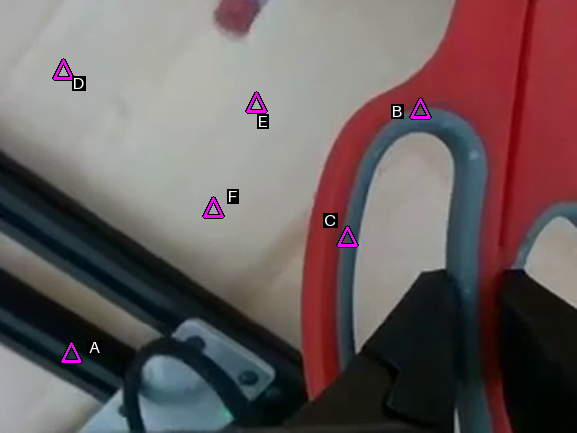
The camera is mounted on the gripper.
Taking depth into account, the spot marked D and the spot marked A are 5.4 inches apart.
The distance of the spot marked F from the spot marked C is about 7.8 inches.
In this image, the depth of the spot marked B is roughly 4.1 inches.
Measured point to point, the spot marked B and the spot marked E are 6.7 inches apart.
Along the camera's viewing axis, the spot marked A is 13.0 inches out.
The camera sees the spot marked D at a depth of 10.7 inches.
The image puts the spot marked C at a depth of 4.0 inches.
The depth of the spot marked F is 11.6 inches.
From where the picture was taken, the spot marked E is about 10.5 inches away.
